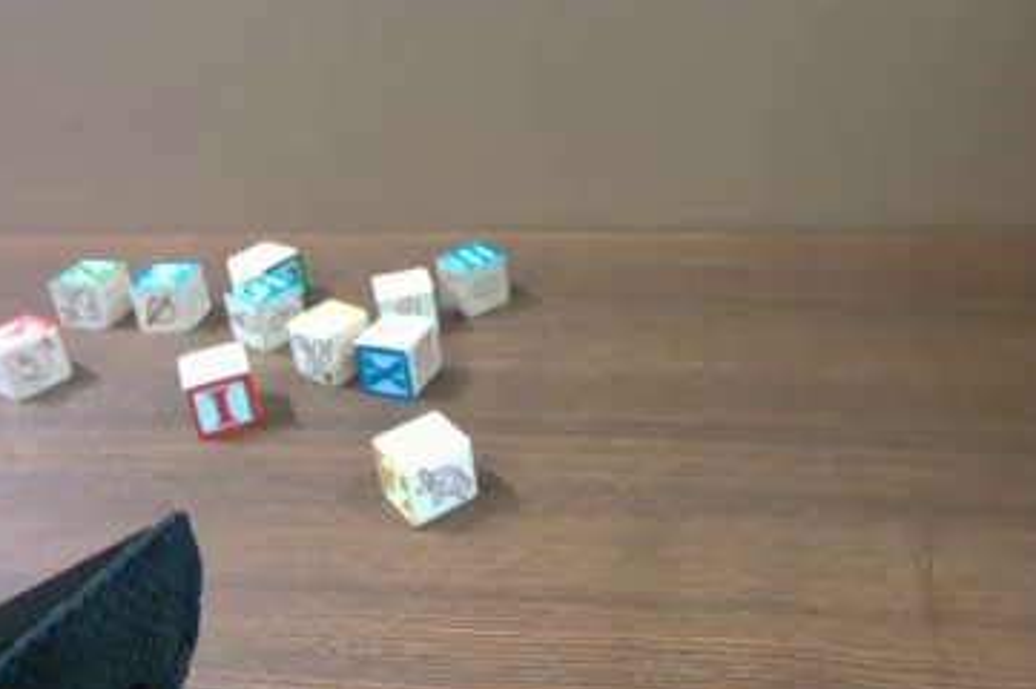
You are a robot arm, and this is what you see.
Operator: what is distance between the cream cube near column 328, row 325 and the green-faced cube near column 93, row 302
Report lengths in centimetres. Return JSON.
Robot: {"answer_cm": 16.9}
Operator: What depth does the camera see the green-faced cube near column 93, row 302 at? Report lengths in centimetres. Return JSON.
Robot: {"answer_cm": 53.3}
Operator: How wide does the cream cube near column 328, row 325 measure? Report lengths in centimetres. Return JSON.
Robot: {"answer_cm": 3.5}
